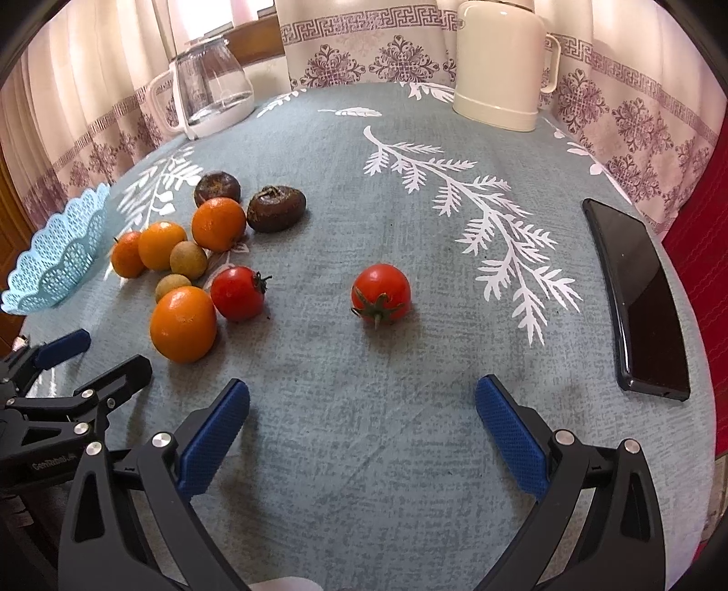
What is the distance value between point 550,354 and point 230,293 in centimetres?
16.1

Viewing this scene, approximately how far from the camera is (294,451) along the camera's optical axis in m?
0.10

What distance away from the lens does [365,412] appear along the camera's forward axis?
0.11m

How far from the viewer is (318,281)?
15.4 centimetres

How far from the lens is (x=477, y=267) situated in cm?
14.8

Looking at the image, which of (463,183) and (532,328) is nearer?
(532,328)

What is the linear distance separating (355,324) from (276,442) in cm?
6.6

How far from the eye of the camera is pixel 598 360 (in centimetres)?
10.4

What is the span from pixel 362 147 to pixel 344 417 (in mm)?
238

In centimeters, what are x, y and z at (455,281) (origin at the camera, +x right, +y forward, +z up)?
(5.0, 14.4, 1.0)

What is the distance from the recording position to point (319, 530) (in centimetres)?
7.8

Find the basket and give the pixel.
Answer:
[59, 263]

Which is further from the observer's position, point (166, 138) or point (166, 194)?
point (166, 138)

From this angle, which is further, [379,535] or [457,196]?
[457,196]

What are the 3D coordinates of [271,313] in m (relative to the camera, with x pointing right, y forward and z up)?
(-0.048, 0.144, -0.007)

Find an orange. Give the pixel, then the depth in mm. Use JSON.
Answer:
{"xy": [184, 324], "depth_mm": 114}

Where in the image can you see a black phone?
[637, 296]

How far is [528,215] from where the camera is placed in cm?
17.0

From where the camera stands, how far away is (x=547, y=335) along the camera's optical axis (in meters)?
0.12

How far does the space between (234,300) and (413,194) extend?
0.462 ft
